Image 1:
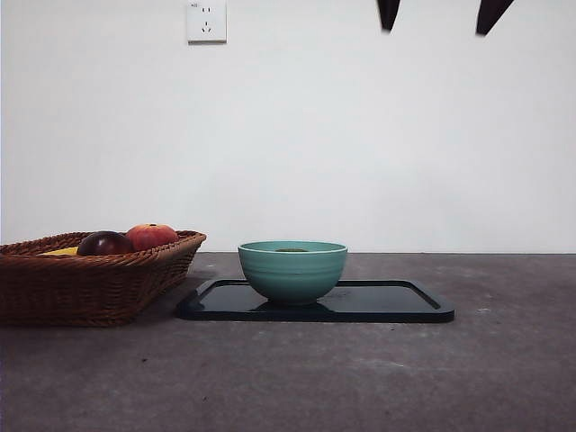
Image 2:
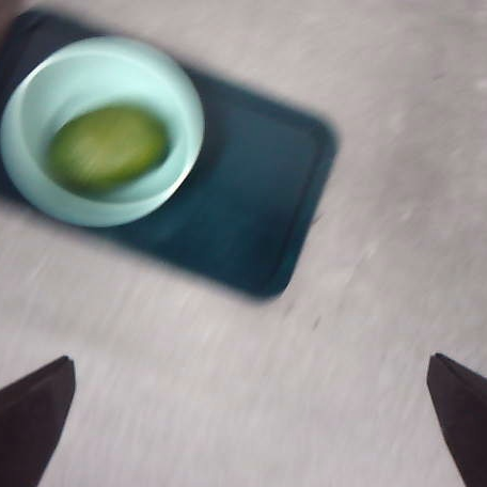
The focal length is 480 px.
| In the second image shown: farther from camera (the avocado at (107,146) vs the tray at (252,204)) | The tray. |
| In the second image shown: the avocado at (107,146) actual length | 8 cm. |
